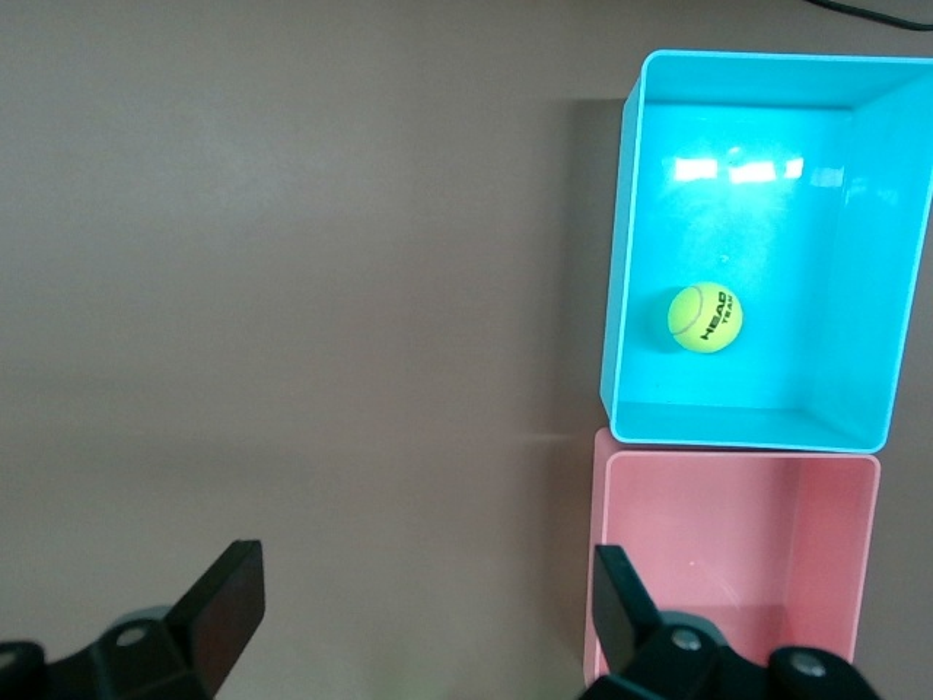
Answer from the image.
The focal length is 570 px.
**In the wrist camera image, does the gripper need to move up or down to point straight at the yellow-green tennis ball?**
up

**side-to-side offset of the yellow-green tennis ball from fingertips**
right by 225 mm

